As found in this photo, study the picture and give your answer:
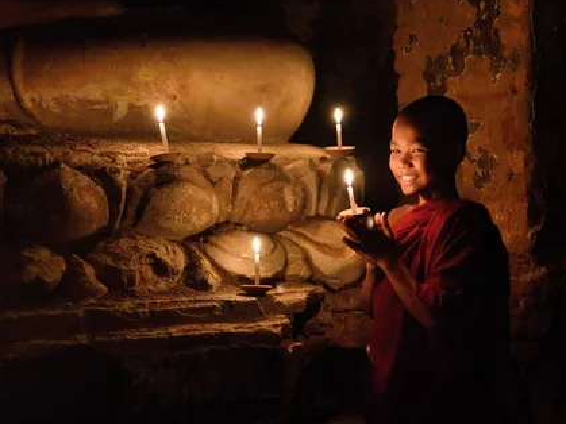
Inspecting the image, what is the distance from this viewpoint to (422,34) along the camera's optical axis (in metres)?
3.44

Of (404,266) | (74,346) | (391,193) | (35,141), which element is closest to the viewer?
(404,266)

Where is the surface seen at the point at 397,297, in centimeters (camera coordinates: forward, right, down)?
(214, 29, 22)

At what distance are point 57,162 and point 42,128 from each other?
49 cm

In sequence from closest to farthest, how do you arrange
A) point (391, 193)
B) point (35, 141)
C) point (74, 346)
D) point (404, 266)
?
point (404, 266) → point (74, 346) → point (35, 141) → point (391, 193)

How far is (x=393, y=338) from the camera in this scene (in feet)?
6.98

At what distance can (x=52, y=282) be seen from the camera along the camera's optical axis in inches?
106

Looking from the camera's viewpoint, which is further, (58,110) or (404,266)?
(58,110)

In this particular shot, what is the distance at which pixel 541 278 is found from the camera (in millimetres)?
3011

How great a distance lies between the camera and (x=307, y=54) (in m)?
3.56

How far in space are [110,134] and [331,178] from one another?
35.8 inches

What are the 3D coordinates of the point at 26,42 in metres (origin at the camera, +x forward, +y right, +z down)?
(3.35, -1.01, -0.67)

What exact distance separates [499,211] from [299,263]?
77 centimetres

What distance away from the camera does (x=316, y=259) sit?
3.17 metres

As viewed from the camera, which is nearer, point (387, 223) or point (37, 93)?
point (387, 223)

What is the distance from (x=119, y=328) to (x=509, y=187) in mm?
1487

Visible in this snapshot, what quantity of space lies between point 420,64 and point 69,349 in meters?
1.84

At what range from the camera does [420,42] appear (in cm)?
345

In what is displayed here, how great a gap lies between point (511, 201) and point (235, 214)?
3.37 feet

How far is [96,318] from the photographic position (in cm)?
260

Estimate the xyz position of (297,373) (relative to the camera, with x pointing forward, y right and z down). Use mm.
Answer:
(2740, 49, 528)

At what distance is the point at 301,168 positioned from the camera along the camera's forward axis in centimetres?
334

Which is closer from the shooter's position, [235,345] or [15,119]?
[235,345]
